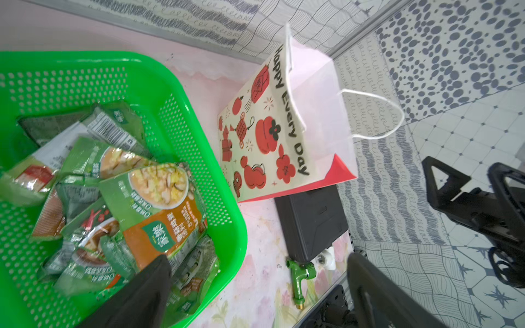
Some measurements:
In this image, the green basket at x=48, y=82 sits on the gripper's left.
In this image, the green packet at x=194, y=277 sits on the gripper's left.
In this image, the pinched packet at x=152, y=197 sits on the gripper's left.
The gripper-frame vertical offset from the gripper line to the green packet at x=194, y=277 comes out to 18.1 cm down.
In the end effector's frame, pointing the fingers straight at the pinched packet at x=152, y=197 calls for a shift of 15.6 cm left and 7.9 cm down.
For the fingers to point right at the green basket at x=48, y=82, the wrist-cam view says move up.
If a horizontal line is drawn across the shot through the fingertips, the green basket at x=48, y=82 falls above it.
